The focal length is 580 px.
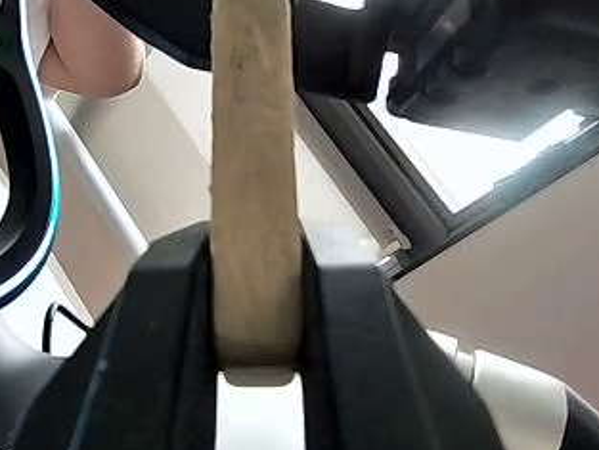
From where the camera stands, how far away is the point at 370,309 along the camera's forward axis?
2.82 inches

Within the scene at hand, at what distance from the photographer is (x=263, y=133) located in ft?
0.303

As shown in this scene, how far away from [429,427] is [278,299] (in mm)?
29

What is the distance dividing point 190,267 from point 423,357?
3.3cm

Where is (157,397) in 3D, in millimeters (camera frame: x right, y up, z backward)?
(-15, -18, -63)

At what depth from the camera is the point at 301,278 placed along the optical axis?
0.276 ft

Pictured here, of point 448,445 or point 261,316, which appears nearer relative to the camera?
point 448,445

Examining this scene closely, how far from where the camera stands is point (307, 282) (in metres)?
0.082

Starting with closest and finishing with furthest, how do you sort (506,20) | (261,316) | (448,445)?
(448,445)
(261,316)
(506,20)

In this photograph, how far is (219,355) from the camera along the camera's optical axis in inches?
3.20

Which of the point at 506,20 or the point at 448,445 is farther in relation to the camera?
the point at 506,20

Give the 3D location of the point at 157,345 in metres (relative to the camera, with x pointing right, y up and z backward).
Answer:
(-0.016, -0.014, -0.067)

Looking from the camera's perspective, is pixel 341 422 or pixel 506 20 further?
pixel 506 20

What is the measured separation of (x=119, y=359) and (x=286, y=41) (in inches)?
2.47

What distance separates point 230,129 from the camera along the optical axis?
92 mm

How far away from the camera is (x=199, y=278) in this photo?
0.080 meters

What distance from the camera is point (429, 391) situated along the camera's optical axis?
0.211 ft

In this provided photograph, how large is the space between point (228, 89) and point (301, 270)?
0.110 feet

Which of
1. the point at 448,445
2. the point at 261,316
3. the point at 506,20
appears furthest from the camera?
the point at 506,20

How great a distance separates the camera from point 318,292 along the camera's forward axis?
0.249 feet

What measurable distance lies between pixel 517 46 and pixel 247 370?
0.099 m

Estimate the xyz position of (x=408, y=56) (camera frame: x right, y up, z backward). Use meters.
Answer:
(0.031, 0.049, -0.166)
